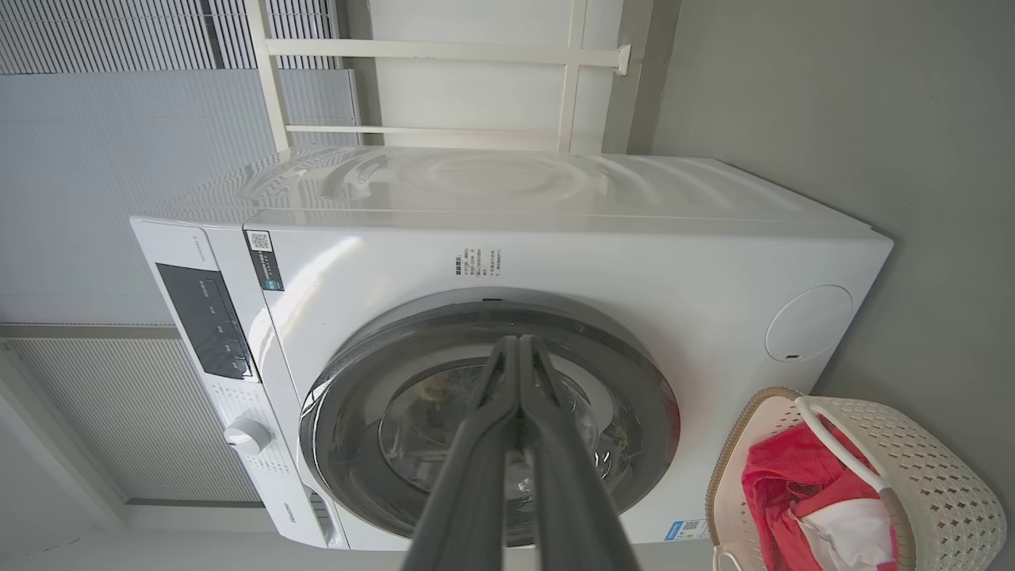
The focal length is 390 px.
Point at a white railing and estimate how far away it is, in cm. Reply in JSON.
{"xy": [568, 56], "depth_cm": 93.4}
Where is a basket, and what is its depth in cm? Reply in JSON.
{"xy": [917, 490], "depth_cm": 28.8}
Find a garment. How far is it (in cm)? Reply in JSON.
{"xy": [798, 480], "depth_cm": 42.1}
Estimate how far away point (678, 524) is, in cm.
63.1
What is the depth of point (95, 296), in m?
1.268
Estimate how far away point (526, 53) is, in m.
0.920
